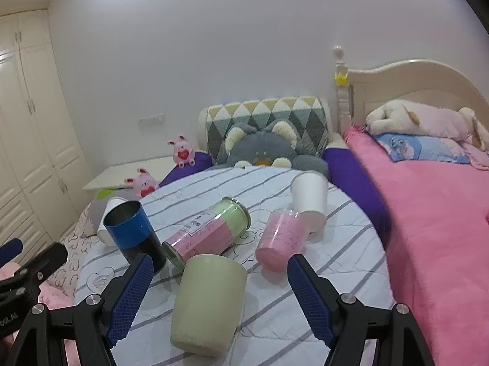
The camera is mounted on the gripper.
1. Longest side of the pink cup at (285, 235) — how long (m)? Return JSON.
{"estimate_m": 0.087}
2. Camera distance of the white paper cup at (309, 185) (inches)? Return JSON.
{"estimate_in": 13.0}
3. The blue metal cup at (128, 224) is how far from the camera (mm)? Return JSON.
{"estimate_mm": 271}
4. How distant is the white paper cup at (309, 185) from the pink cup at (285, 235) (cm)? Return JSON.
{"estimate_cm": 11.7}
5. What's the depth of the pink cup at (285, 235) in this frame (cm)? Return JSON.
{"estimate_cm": 26.3}
